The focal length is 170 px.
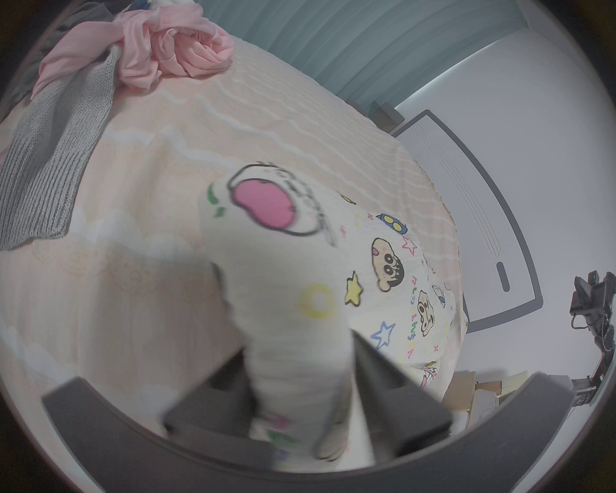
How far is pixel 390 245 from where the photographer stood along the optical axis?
14.5 centimetres

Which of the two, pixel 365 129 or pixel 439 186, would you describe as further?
pixel 439 186

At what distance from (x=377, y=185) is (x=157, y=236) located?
40.3 centimetres

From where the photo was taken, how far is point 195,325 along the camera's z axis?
0.069 meters

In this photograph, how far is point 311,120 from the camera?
0.287 metres

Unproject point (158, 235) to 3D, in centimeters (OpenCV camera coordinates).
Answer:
(-8.2, -0.6, 7.2)

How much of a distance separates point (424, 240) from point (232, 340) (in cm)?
54.5

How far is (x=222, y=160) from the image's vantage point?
0.118 meters

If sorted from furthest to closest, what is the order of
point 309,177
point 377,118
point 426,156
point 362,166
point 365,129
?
point 377,118 > point 426,156 > point 365,129 > point 362,166 > point 309,177

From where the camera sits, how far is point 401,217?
381 mm

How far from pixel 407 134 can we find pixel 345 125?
3.216 ft

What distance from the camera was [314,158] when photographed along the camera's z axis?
217 mm

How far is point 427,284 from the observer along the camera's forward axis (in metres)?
0.166

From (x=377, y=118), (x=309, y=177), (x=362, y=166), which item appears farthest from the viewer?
(x=377, y=118)

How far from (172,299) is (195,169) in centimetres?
8.9

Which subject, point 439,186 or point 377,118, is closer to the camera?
point 439,186

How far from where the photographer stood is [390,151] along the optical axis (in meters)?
0.638

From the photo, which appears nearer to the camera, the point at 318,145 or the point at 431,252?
the point at 318,145

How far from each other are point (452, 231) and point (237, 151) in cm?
81.4

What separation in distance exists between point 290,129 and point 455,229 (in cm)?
85.0

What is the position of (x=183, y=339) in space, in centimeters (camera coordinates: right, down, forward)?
(-6.1, 4.5, 6.3)

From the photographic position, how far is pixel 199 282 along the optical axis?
7.9cm

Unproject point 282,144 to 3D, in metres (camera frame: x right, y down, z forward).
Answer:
(-0.031, -0.125, 0.183)
